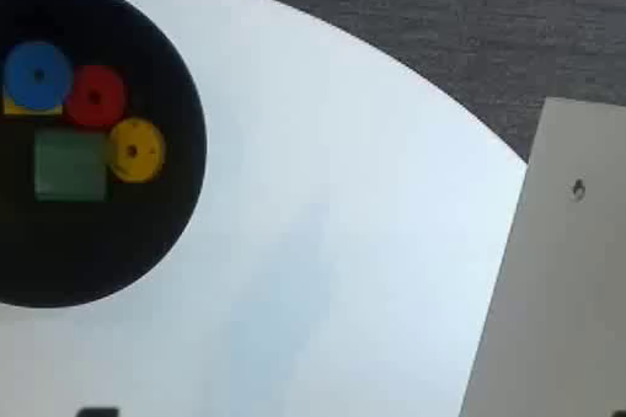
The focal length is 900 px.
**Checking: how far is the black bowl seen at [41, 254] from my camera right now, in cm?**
About 51.4cm

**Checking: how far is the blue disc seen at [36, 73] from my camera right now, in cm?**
About 48.4cm

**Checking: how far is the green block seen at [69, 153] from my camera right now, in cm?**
About 49.8cm

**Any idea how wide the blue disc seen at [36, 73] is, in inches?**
About 1.4in

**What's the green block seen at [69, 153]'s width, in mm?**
About 39mm

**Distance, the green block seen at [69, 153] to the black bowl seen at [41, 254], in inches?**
About 2.4in

